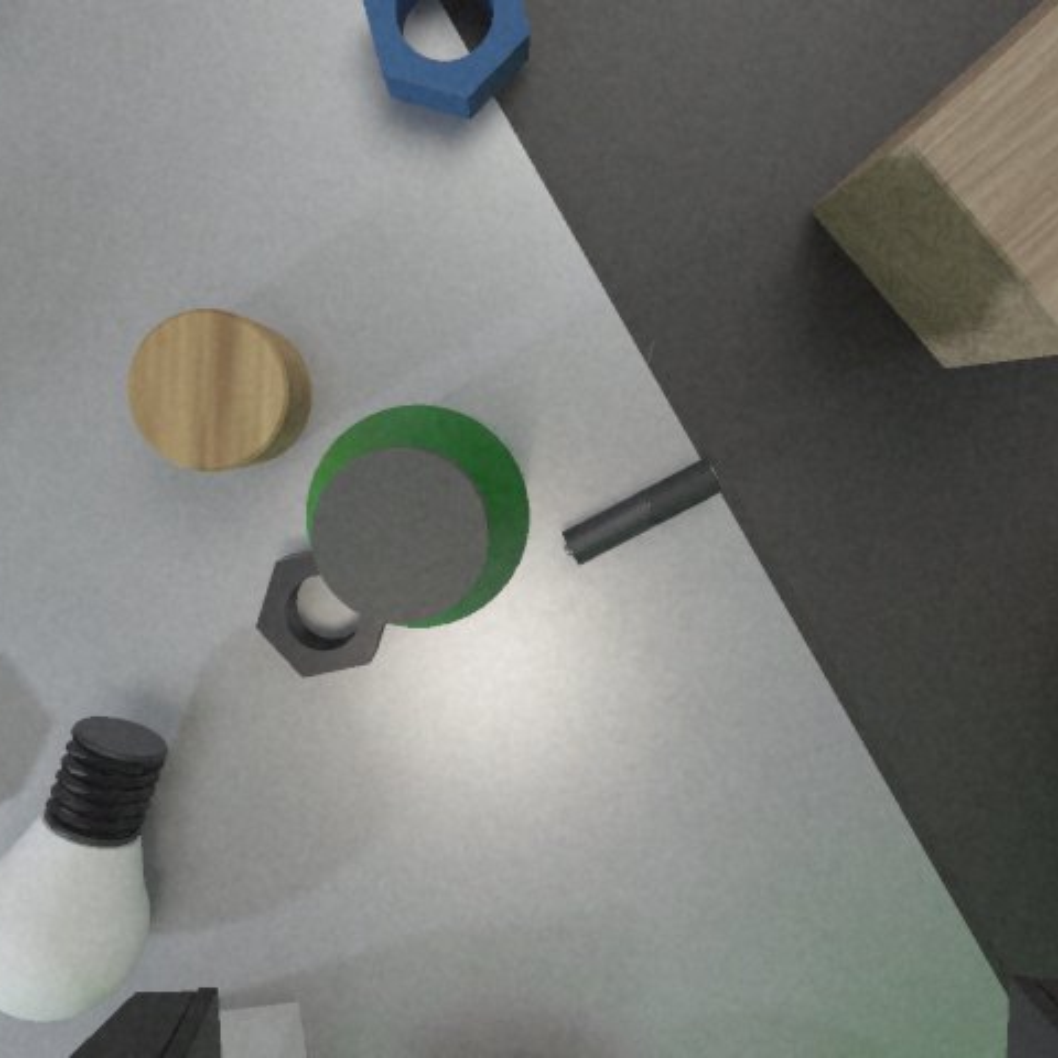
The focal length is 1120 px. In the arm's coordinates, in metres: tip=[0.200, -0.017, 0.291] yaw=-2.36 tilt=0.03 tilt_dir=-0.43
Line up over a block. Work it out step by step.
Block: at (1037, 184)
Going straight down, the gripper lands at: (545, 635)
Offset right in the image: about 0.101 m
Offset up in the image: about 0.107 m
Image right, in the arm's axes = (cos(yaw), sin(yaw)) = (cos(-2.36), sin(-2.36)) = (-0.710, -0.704)
Image up, in the arm's axes = (-sin(yaw), cos(yaw)) = (0.704, -0.710)
Move = offset right * image right + offset up * image up = 0.101 * (-0.710, -0.704) + 0.107 * (0.704, -0.710) = (0.004, -0.147) m
New position = tip + move = (0.200, -0.017) + (0.004, -0.147) = (0.204, -0.164) m
Distance to move = sqrt(0.004^2 + (-0.147)^2) = 0.147 m
Lined up to begin with (within 0.02 m)? 0.147 >= 0.02, so no
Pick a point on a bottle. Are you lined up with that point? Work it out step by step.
Bottle: at (417, 516)
Going straight down, the gripper lands at: (545, 635)
Offset right in the image: about -0.025 m
Offset up in the image: about 0.044 m
Image right, in the arm's axes = (cos(yaw), sin(yaw)) = (cos(-2.36), sin(-2.36)) = (-0.710, -0.704)
Image up, in the arm's axes = (-sin(yaw), cos(yaw)) = (0.704, -0.710)
Move = offset right * image right + offset up * image up = -0.025 * (-0.710, -0.704) + 0.044 * (0.704, -0.710) = (0.049, -0.014) m
New position = tip + move = (0.200, -0.017) + (0.049, -0.014) = (0.249, -0.031) m
Distance to move = sqrt(0.049^2 + (-0.014)^2) = 0.051 m
Lined up (within 0.02 m)? 0.051 >= 0.02, so no
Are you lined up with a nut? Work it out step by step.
Nut: at (294, 631)
Going straight down, the gripper lands at: (545, 635)
Offset right in the image: about -0.068 m
Offset up in the image: about 0.005 m
Image right, in the arm's axes = (cos(yaw), sin(yaw)) = (cos(-2.36), sin(-2.36)) = (-0.710, -0.704)
Image up, in the arm's axes = (-sin(yaw), cos(yaw)) = (0.704, -0.710)
Move = offset right * image right + offset up * image up = -0.068 * (-0.710, -0.704) + 0.005 * (0.704, -0.710) = (0.052, 0.044) m
New position = tip + move = (0.200, -0.017) + (0.052, 0.044) = (0.252, 0.027) m
Distance to move = sqrt(0.052^2 + 0.044^2) = 0.068 m
Lined up (within 0.02 m)? 0.068 >= 0.02, so no
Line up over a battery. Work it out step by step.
Battery: at (642, 512)
Going straight down, the gripper lands at: (545, 635)
Offset right in the image: about 0.027 m
Offset up in the image: about 0.035 m
Image right, in the arm's axes = (cos(yaw), sin(yaw)) = (cos(-2.36), sin(-2.36)) = (-0.710, -0.704)
Image up, in the arm's axes = (-sin(yaw), cos(yaw)) = (0.704, -0.710)
Move = offset right * image right + offset up * image up = 0.027 * (-0.710, -0.704) + 0.035 * (0.704, -0.710) = (0.005, -0.044) m
New position = tip + move = (0.200, -0.017) + (0.005, -0.044) = (0.205, -0.061) m
Distance to move = sqrt(0.005^2 + (-0.044)^2) = 0.044 m
Lined up to begin with (within 0.02 m)? 0.044 >= 0.02, so no
